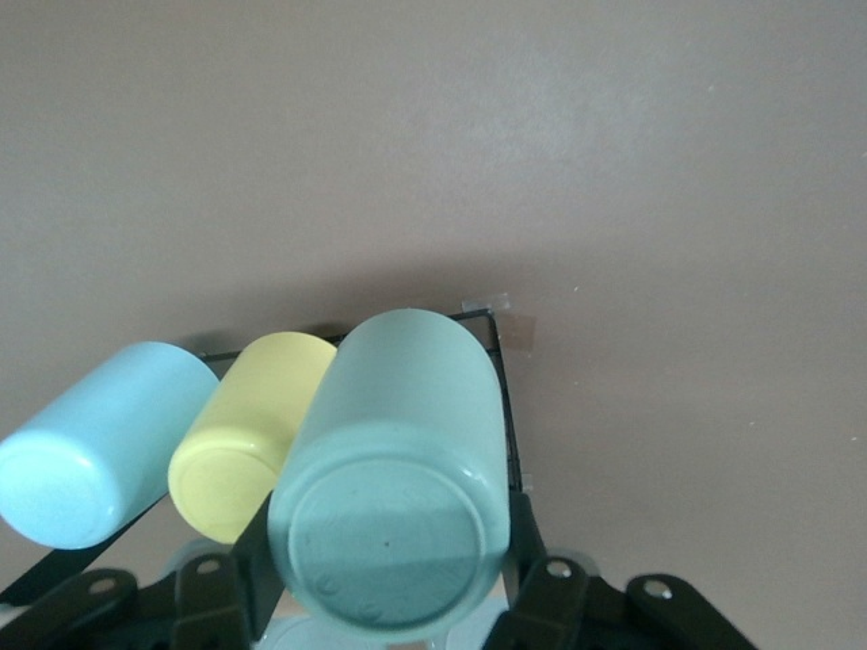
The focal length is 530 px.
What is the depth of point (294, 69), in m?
0.311
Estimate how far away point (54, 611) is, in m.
0.099
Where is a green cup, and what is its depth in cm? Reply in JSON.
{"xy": [394, 474], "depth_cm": 10.9}
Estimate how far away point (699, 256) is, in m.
0.320
